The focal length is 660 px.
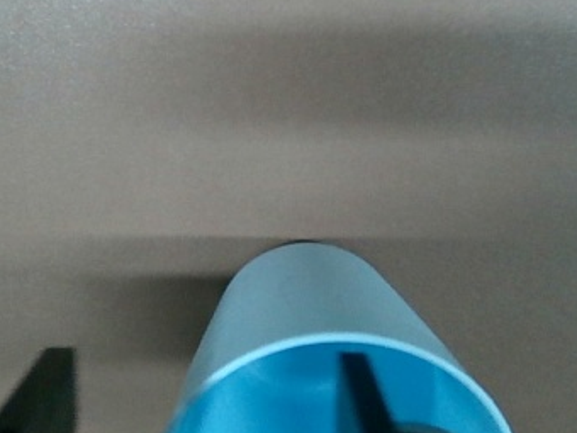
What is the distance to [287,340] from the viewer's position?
5.50 inches

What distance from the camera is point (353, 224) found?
0.21 metres

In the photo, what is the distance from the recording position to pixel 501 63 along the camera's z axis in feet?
0.65

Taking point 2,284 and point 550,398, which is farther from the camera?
point 550,398

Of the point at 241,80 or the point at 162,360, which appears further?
the point at 162,360

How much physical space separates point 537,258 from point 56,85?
0.16 metres

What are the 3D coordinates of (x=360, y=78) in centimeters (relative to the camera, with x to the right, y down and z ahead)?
(2.2, -4.2, 19.8)

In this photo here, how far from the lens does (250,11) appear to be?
19.0 centimetres

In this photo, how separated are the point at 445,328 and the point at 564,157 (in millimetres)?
67

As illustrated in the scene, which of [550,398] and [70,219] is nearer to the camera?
[70,219]

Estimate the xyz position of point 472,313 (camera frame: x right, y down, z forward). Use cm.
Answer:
(6.0, 3.1, 22.3)

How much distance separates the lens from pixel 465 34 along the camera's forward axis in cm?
19.6

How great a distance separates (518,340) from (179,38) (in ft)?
0.48

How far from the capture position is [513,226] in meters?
0.21

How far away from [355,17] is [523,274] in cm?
9.9

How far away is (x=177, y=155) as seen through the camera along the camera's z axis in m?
0.20

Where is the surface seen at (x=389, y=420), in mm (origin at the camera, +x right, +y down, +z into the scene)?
(19, 38, 130)

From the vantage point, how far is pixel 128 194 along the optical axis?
0.20 meters

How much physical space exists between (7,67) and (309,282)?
0.11m

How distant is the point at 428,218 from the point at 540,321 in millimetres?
53

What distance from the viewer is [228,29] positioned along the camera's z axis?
19.1cm
